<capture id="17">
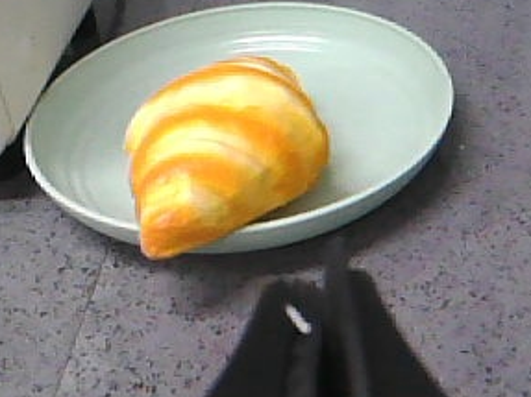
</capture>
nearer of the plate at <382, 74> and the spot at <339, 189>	The spot at <339, 189>.
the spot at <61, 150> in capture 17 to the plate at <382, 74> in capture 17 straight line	15.9 centimetres.
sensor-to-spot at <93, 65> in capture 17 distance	46.1 centimetres.
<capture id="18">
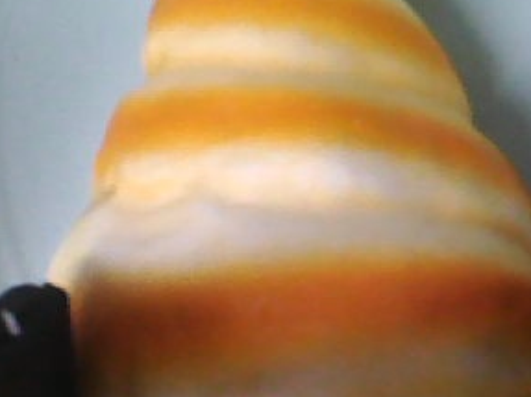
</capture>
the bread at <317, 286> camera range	11.1 centimetres.
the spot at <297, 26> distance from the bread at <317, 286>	4.4 centimetres.
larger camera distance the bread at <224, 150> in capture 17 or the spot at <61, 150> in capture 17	The spot at <61, 150> in capture 17.
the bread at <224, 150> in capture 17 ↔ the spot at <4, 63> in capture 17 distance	12.2 centimetres.
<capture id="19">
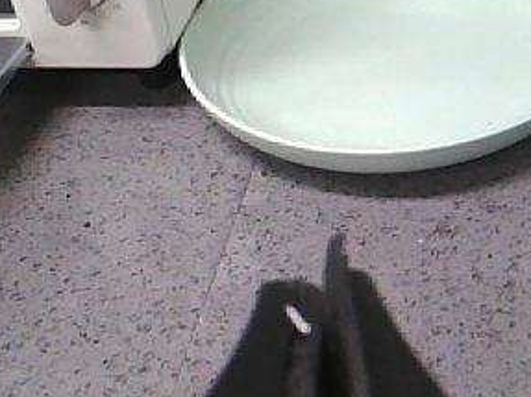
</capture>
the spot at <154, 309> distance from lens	34.0 centimetres.
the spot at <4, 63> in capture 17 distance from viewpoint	39.4 centimetres.
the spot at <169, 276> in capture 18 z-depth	11.6 centimetres.
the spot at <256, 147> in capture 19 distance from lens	37.9 centimetres.
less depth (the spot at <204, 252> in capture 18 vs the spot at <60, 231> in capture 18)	The spot at <204, 252> in capture 18.
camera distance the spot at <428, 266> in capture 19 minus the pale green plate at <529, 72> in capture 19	-6.8 centimetres.
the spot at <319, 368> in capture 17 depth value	9.7 centimetres.
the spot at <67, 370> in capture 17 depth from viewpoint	33.6 centimetres.
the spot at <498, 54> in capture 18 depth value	16.5 centimetres.
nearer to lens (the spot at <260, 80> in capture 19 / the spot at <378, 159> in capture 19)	The spot at <378, 159> in capture 19.
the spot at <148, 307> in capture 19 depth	34.1 centimetres.
